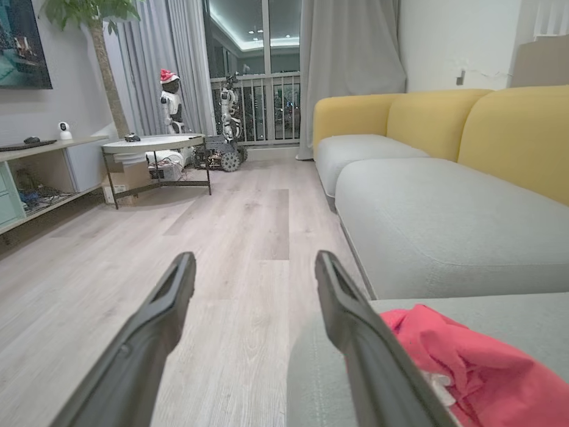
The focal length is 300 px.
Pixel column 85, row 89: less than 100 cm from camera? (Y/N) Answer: N.
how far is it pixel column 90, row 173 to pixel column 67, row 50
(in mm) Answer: 1131 mm.
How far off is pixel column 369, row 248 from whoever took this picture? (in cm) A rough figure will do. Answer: 101 cm.
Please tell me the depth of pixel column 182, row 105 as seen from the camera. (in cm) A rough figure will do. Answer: 347 cm.
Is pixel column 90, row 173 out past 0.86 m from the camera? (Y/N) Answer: Y.
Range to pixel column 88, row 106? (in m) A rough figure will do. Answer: 2.54 m.
